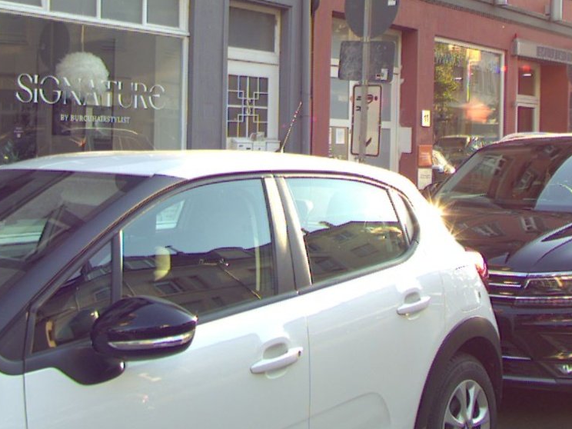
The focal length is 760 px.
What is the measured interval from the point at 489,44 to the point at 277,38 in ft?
17.6

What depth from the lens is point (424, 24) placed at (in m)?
11.6

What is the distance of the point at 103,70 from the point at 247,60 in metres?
2.14

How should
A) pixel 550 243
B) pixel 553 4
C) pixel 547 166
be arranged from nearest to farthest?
pixel 550 243 → pixel 547 166 → pixel 553 4

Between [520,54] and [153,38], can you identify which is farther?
[520,54]

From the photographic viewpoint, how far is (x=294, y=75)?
9.27 m

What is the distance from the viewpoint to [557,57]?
15989 millimetres

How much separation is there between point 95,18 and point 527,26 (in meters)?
9.59

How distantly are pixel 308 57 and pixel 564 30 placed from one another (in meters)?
8.11

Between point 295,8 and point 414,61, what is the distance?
300cm

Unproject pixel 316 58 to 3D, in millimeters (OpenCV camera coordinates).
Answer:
(358, -1883, 9575)

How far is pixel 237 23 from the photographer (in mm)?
9879

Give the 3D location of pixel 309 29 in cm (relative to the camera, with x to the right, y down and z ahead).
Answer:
(27, -217, 928)

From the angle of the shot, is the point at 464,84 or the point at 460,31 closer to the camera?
the point at 460,31

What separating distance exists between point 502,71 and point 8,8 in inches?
388

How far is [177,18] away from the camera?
8.12 meters

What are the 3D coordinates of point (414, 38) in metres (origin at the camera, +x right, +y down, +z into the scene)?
(1.87, -2.52, 11.58)

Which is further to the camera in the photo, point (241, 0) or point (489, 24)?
point (489, 24)

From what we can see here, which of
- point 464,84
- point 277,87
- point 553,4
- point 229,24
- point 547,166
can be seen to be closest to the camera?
point 547,166

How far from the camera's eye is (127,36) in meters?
9.16

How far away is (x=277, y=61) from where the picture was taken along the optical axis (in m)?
9.27

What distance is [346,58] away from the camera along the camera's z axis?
6651 mm

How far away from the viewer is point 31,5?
6461 millimetres
